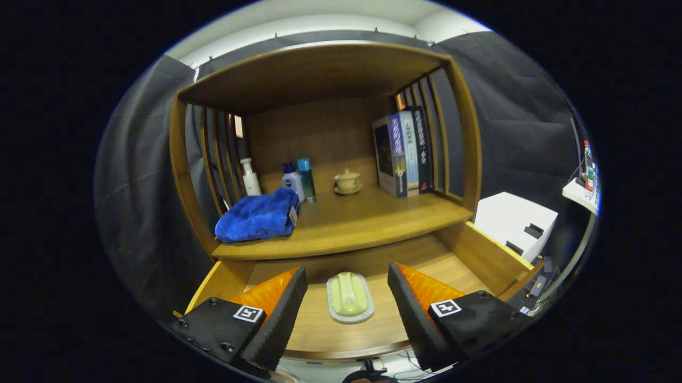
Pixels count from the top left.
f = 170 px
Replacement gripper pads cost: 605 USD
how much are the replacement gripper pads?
The replacement gripper pads cost 605 USD.
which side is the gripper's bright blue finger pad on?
Neither, the gripper's finger pads are orange, not blue.
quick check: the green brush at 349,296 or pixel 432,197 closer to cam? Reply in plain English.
From the camera's viewpoint, the closer of the green brush at 349,296 and pixel 432,197 is the green brush at 349,296.
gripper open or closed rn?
open
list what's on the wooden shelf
blue cloth, bottles, small lidded pot, books
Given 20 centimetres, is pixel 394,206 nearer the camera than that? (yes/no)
No
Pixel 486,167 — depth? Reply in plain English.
Looking through the camera, pixel 486,167 is about 92.9 centimetres away.
